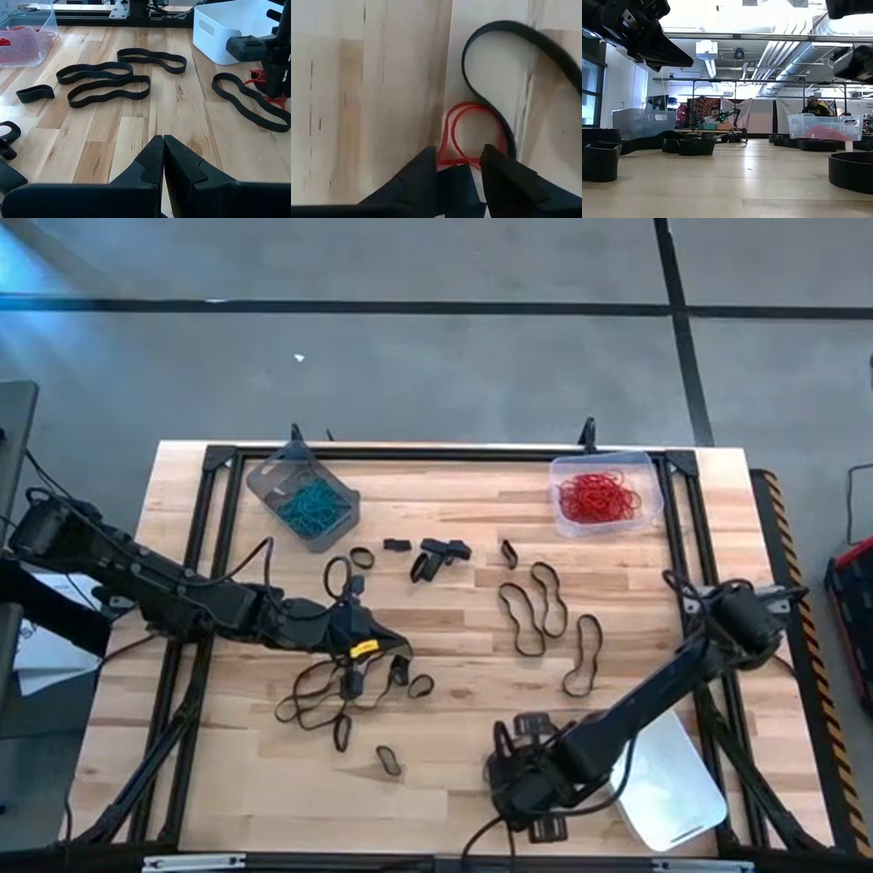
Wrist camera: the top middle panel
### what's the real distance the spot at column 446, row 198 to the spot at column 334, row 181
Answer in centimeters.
It's about 6.7 centimeters.

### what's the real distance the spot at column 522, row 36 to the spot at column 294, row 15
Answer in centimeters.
It's about 11.7 centimeters.

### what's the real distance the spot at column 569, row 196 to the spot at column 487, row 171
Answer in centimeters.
It's about 3.3 centimeters.

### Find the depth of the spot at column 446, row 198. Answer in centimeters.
About 11.1 centimeters from the camera.

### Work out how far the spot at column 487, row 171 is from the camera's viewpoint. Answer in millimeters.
The spot at column 487, row 171 sits about 90 millimeters away.

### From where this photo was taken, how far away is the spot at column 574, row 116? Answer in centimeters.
Roughly 11.9 centimeters from the viewpoint.

